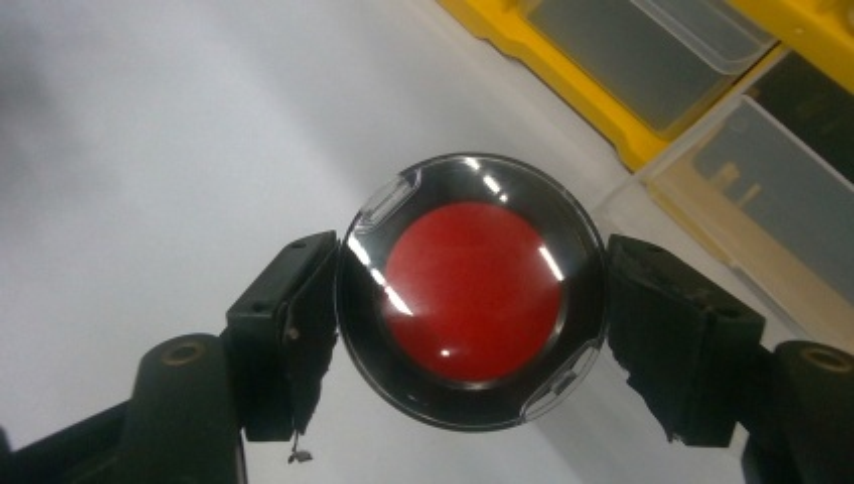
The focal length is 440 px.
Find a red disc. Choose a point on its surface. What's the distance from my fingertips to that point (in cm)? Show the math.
Where the fingertips would meet: at (460, 266), depth ≈ 11.2 cm
Red disc: at (470, 279), depth ≈ 8.2 cm
Forward = object depth − fingertip depth = 8.2 − 11.2 = -3.0 cm
Right of the fingertips ≈ -0.1 cm
Down from the fingertips ≈ 0.1 cm
Straight-line distance = √(forward² + right² + down²) = √((-3.0)² + (-0.1)² + 0.1²) = 3.0 cm
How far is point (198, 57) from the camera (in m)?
0.284
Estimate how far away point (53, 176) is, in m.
0.266
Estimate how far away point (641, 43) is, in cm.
19.5
